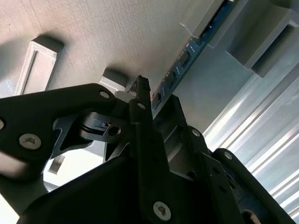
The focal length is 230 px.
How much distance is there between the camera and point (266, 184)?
22.9cm

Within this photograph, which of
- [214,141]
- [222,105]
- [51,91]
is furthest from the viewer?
[214,141]

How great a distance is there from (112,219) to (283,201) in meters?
0.24

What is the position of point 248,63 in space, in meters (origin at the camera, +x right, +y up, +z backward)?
(0.056, 0.027, -0.135)

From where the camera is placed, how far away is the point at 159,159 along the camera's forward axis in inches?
3.46

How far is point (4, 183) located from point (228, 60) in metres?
0.14

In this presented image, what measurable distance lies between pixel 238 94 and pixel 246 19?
0.180ft

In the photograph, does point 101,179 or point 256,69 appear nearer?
point 101,179

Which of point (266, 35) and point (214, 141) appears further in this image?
point (214, 141)

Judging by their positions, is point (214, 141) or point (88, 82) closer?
point (88, 82)

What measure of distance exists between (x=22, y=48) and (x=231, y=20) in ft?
0.42

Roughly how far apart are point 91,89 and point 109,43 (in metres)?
0.05

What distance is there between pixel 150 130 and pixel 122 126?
1.8 cm

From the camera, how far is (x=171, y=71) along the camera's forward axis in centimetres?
15.3

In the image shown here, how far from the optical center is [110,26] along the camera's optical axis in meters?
0.14

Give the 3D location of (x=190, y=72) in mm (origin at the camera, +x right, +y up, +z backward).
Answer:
(28, 27, -162)

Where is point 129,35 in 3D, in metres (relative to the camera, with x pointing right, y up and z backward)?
(-0.012, 0.048, -0.146)

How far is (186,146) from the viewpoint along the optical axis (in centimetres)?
11.7

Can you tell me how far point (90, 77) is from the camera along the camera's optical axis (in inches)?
6.30

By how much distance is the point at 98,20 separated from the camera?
141 millimetres

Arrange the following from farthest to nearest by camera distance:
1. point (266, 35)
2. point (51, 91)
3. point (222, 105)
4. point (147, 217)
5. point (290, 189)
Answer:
point (290, 189) > point (222, 105) > point (266, 35) > point (51, 91) > point (147, 217)

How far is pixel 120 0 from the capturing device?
0.14 m

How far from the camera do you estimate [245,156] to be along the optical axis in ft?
0.69
